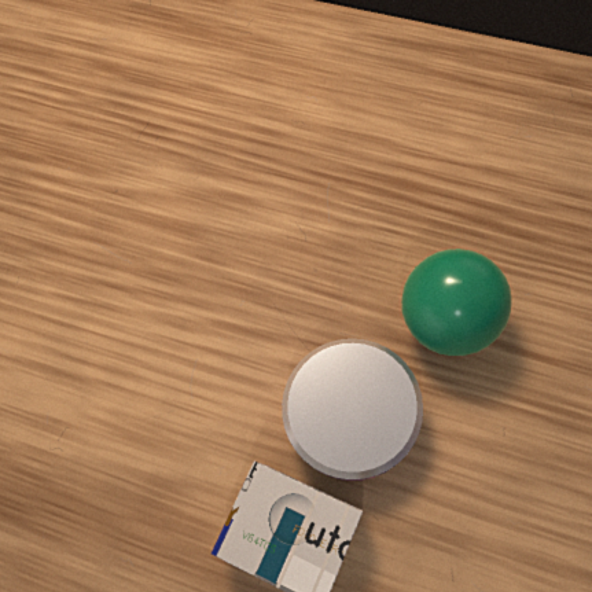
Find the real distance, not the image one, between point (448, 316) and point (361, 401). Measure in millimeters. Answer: 71
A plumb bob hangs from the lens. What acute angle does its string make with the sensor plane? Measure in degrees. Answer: 68
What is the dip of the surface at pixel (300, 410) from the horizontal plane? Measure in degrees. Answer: 0
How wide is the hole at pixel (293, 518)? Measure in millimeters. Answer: 27
